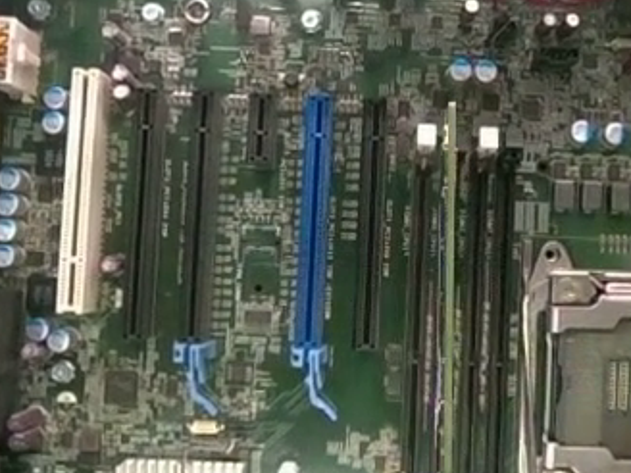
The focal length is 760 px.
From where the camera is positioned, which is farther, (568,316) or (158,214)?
(158,214)

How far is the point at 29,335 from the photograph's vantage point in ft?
0.917

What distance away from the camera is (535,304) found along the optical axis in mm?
269

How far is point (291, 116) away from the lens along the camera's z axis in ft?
0.924

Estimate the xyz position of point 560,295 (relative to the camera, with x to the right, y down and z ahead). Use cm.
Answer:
(8.9, 2.1, 26.6)

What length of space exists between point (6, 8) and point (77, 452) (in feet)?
0.540

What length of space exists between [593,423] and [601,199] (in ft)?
0.269

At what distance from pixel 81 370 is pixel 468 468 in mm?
144

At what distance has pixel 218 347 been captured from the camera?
281 millimetres

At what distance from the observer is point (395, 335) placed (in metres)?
0.276

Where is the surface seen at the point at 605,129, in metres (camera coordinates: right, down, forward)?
(0.105, -0.039, 0.264)

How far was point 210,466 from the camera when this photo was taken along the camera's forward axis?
275 mm

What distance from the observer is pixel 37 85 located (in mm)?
289

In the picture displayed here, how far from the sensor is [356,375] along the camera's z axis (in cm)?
27.7

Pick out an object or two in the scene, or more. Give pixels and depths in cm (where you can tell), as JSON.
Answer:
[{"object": "ram", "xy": [453, 304]}, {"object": "CPU socket", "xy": [620, 375], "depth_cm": 26.5}]

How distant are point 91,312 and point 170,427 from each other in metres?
0.050
